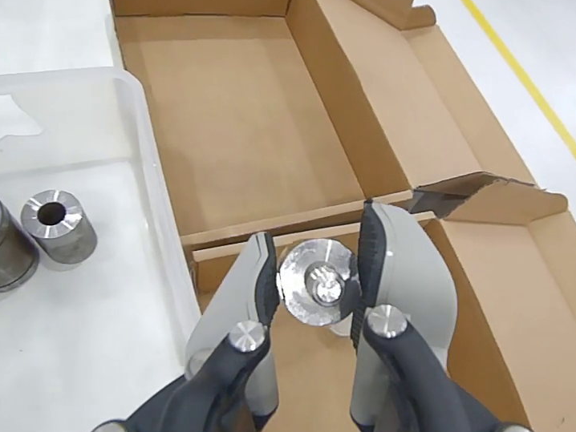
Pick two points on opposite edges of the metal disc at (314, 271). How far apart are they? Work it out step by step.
Physical size ≈ 2.7 cm
Edges: (313, 325), (316, 239)
Apparent size = √((316 - 313)² + (325 - 239)²) = 86 px
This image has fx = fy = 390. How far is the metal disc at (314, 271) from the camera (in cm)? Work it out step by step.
Distance = focal length · physical size / apparent size = 390 · 2.7 / 86 = 12.2 cm
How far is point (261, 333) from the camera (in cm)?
8.7
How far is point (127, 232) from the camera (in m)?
0.325
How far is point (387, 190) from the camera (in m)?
0.377
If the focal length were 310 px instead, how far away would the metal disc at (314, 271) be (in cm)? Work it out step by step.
Distance = focal length · physical size / apparent size = 310 · 2.7 / 86 = 9.7 cm
